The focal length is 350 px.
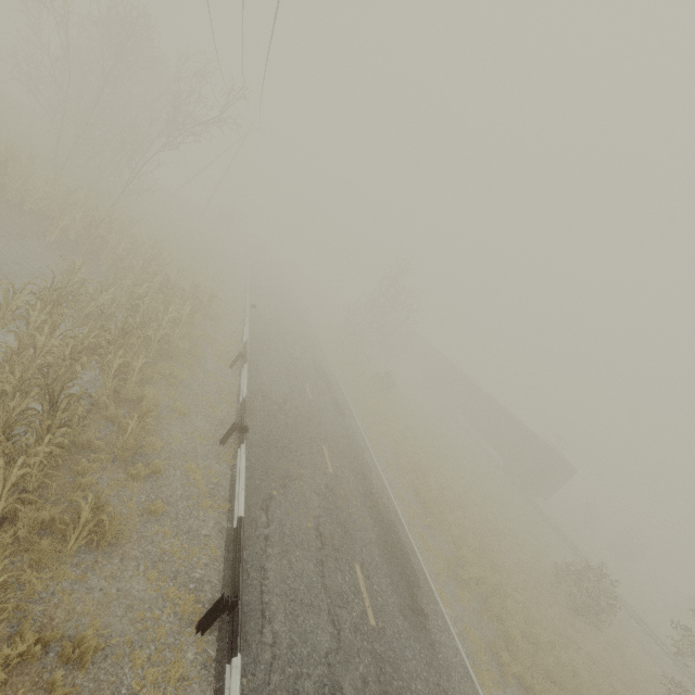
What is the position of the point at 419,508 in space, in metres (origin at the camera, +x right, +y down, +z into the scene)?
(3.34, 7.45, 16.06)

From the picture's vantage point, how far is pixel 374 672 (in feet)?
23.8

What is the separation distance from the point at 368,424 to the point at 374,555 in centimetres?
1066

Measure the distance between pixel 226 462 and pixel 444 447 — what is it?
71.9 feet

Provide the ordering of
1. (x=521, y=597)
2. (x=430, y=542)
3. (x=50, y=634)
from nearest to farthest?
1. (x=50, y=634)
2. (x=430, y=542)
3. (x=521, y=597)

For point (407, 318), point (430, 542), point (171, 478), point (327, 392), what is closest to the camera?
point (171, 478)

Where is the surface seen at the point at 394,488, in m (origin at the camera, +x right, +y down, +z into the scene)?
(2.18, 6.50, 16.06)

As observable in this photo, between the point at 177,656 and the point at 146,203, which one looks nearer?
the point at 177,656

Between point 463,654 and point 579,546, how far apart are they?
98.0 ft

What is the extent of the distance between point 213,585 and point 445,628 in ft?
24.0

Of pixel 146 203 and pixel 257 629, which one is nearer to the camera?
pixel 257 629

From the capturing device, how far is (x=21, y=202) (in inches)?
587

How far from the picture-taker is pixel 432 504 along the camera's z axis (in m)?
16.1

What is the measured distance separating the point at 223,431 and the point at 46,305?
5.57 meters

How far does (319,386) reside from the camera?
19812mm

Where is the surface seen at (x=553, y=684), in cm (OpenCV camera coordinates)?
(645, 1057, 1090)

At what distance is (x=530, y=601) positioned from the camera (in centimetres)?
1559

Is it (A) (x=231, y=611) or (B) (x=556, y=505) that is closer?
(A) (x=231, y=611)

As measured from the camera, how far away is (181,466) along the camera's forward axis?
8.71m

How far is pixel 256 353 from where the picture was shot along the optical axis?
17.7 metres
